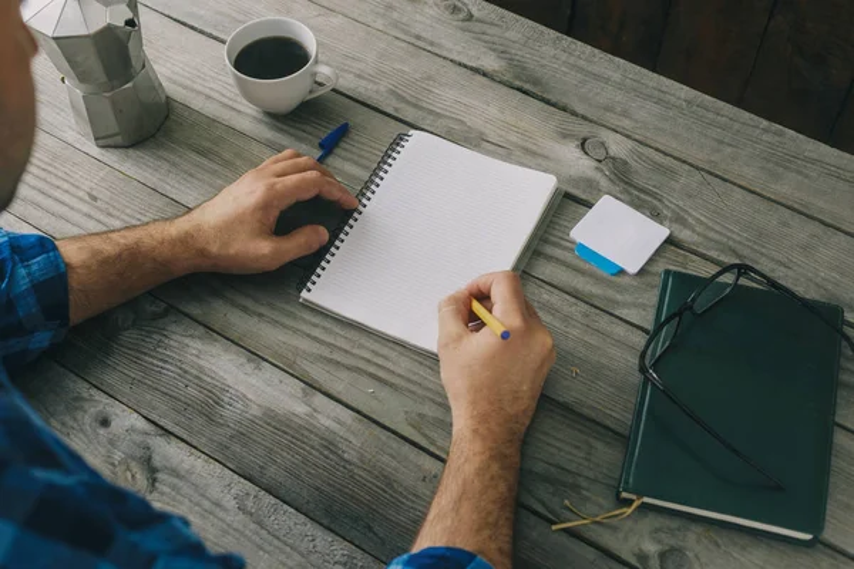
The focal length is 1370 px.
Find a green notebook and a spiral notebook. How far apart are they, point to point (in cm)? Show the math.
Green notebook: at (746, 407), depth ≈ 107.6 cm
Spiral notebook: at (429, 236), depth ≈ 118.8 cm
Difference across the image ≈ 28.4 cm
Depth difference = 118.8 - 107.6 = 11.2 cm
Distance = sqrt(difference across the image^2 + depth difference^2) = sqrt(28.4^2 + 11.2^2) = 30.5 cm
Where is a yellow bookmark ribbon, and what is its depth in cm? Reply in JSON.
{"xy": [599, 517], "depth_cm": 106.0}
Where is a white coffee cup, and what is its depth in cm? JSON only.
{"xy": [283, 86], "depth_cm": 124.1}
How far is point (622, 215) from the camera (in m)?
1.204
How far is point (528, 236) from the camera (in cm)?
117.9
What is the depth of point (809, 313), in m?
1.120
